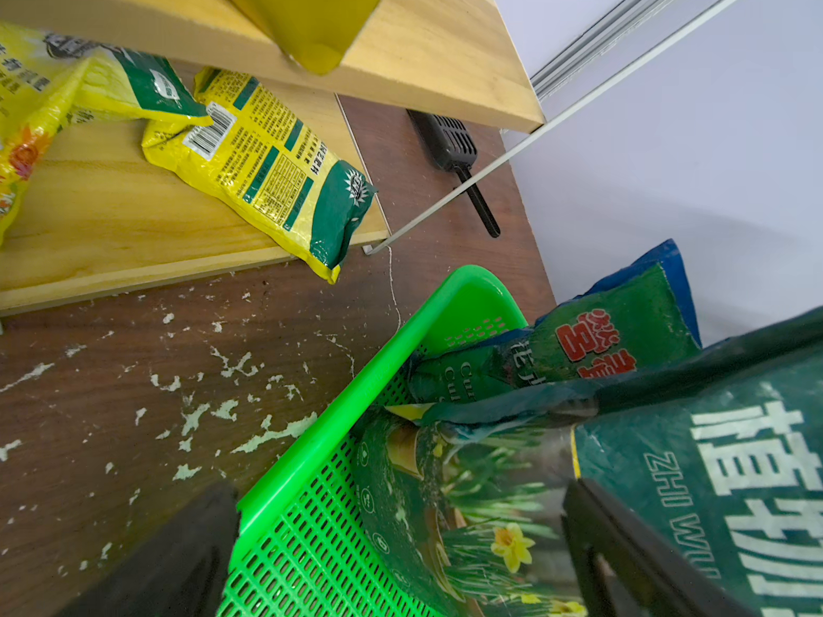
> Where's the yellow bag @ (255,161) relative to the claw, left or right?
left
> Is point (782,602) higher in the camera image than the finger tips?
no
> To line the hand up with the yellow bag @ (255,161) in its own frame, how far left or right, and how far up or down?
left 0.100 m and up 0.054 m
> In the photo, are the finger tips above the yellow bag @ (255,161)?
no
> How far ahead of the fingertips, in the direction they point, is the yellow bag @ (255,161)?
0.205 m
